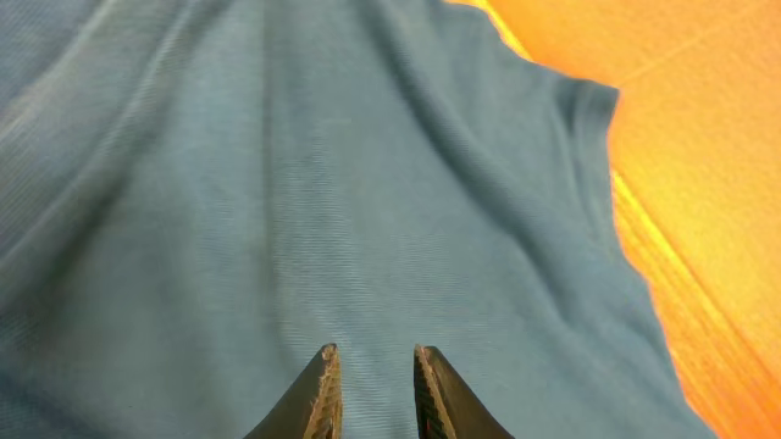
What horizontal-and-vertical displacement aligns the gripper with the blue fabric located at x=305, y=176? A rough figure will do. 3 cm to the left and 2 cm up to line up with the blue fabric located at x=305, y=176.
How far forward is the blue fabric located at x=305, y=176, measured from the fingertips along where the gripper points? A rough figure will do. That'd be 8 cm.
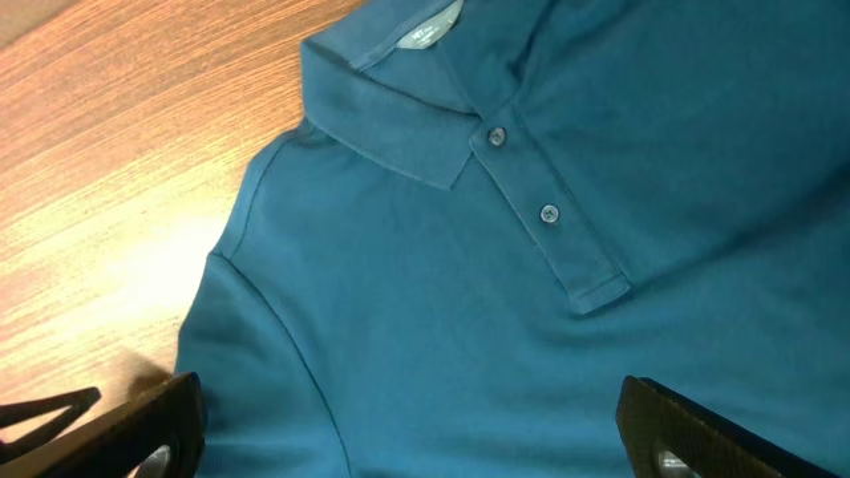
What horizontal-and-vertical displacement aligns the gripper with the sleeve located at x=272, y=437? A rough figure will do. 11 cm to the left and 20 cm down to line up with the sleeve located at x=272, y=437.
How far forward is the pale tag located at x=429, y=32, measured from the fingertips along where the gripper points? A rough figure will do. That'd be 25 cm.
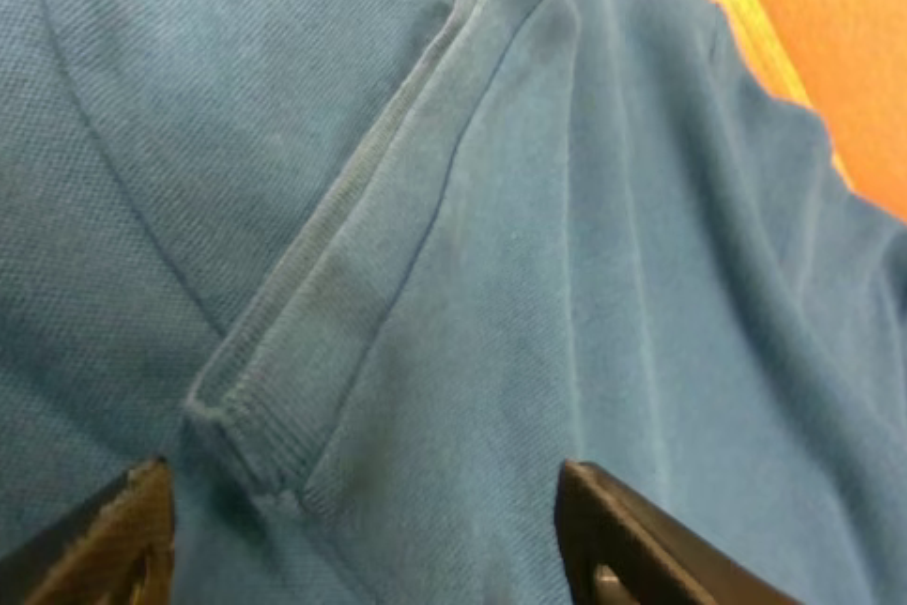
How far forward is the blue fabric located at x=350, y=213, measured from the fingertips along where the gripper points? A rough figure will do. That'd be 6 cm.
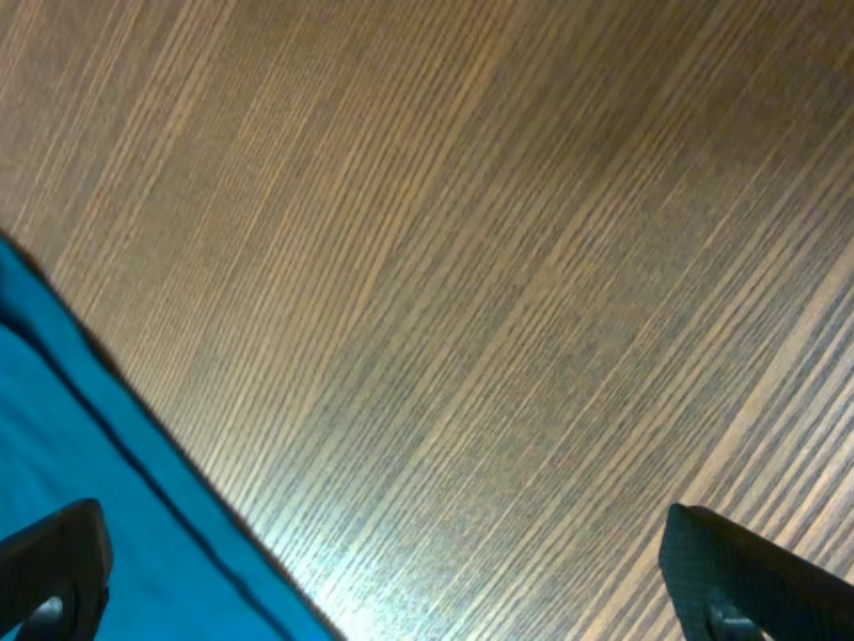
How far forward is the blue fabric located at x=2, y=430, measured from the fingertips along where the gripper points? A rough figure will do. That'd be 14 cm.
